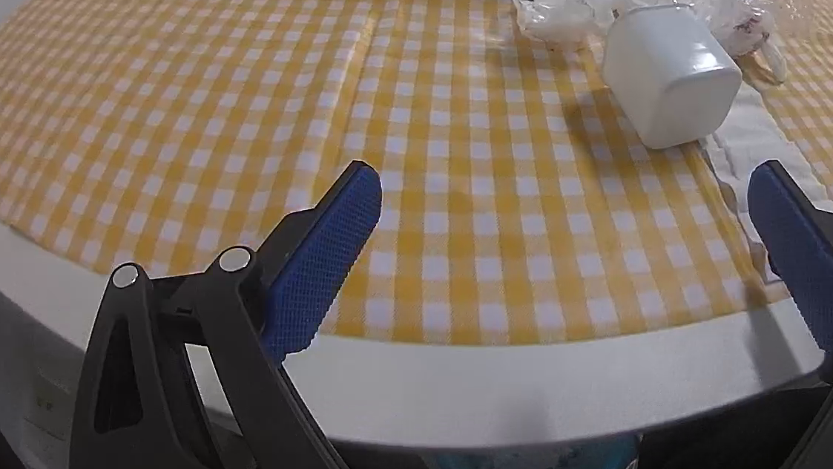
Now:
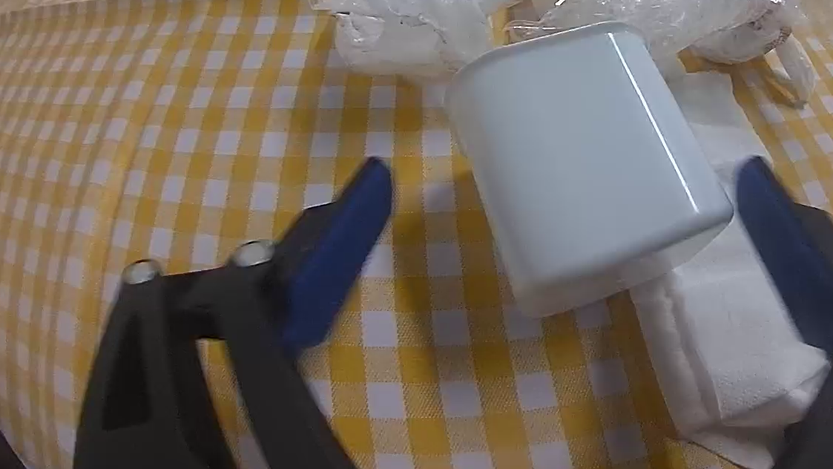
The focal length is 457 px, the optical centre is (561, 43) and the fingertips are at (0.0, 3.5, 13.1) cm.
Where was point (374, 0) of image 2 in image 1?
out of view
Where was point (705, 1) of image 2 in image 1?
[720, 8]
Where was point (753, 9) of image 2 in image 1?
[745, 15]
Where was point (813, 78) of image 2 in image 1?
[786, 71]
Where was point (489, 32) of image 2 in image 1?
[613, 17]
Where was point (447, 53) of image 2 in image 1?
[592, 23]
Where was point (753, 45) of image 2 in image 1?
[746, 43]
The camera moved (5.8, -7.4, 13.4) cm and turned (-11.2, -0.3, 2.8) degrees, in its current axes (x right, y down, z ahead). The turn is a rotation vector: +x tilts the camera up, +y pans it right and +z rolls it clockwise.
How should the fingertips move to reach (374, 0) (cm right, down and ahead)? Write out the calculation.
Same point in image 1: out of view, so can't triangulate
Estimated depth ≈ 14.5 cm
Right of the camera ≈ -6.3 cm
Down from the camera ≈ -1.5 cm
Offset = (right, down, depth) - fingertips = (-6.3, -1.5, 14.5) - (0.0, 3.5, 13.1) = (-6.3, -5.0, 1.4) cm
Between the fingers? no
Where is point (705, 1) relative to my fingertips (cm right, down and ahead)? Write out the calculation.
Same point in image 1: (720, 8)
Lens distortion: small
With the camera's turn undone = (720, 8) rotated by (11.2, 0.3, -2.8) degrees = (724, -93)
Shift in y = -93 - 1 = -94 px
Pixels from centre = -93 - 43 = -136 px
Depth = (focal length · move down - pixels from centre · move ahead) / shift = (457 · (-7.4) - (-136) · 13.4) / (-94) = (-3381.8 - (-1822.4)) / (-94) = -1559.4 / (-94) = 16.6 cm
Right of the camera ≈ 5.4 cm
Down from the camera ≈ -1.6 cm
Offset = (right, down, depth) - fingertips = (5.4, -1.6, 16.6) - (0.0, 3.5, 13.1) = (5.4, -5.1, 3.5) cm
Between the fingers? no
